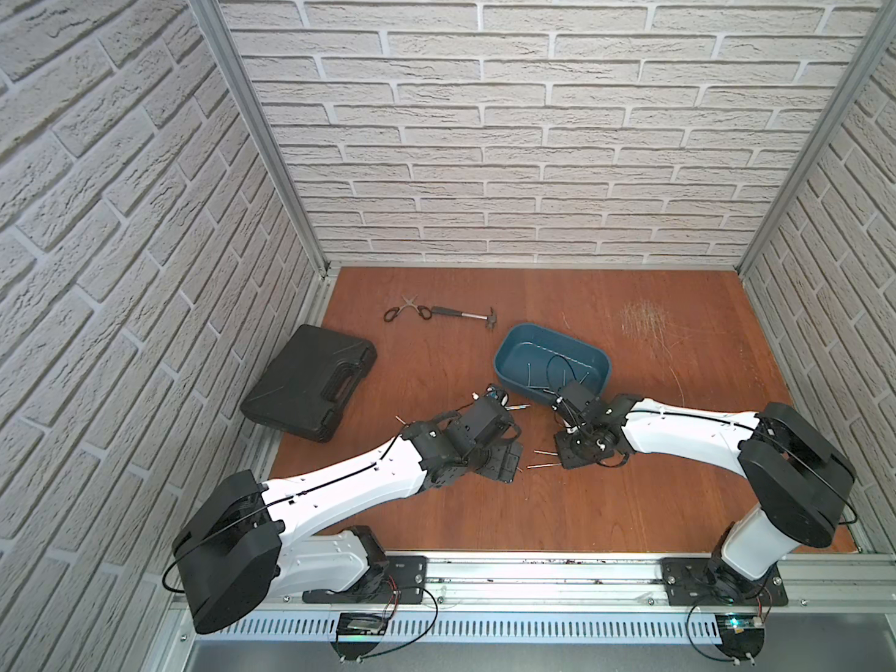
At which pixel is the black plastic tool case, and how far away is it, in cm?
(303, 394), 91.5 cm
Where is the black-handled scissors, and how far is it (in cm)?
(390, 314), 112.2 cm
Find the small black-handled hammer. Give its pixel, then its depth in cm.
(491, 319), 110.0 cm
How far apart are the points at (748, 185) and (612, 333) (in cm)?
48.3
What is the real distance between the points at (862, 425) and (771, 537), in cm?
47.2
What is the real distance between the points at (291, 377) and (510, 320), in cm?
51.2
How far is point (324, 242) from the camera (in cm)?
121.8
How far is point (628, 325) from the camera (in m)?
1.11
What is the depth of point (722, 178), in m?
1.06
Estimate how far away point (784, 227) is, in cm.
110.7
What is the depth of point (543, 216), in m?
1.15
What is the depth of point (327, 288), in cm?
119.8
